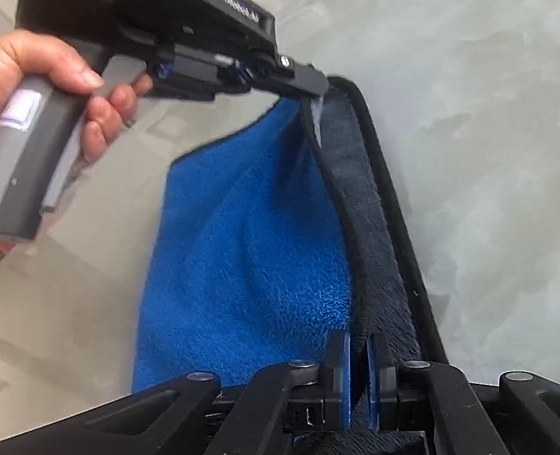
the spot at (381,386) z-depth - 0.100 m
the spot at (417,251) z-depth - 0.196 m
the spot at (452,5) z-depth - 0.305 m
the spot at (95,26) z-depth - 0.198 m
the spot at (74,44) z-depth - 0.203 m
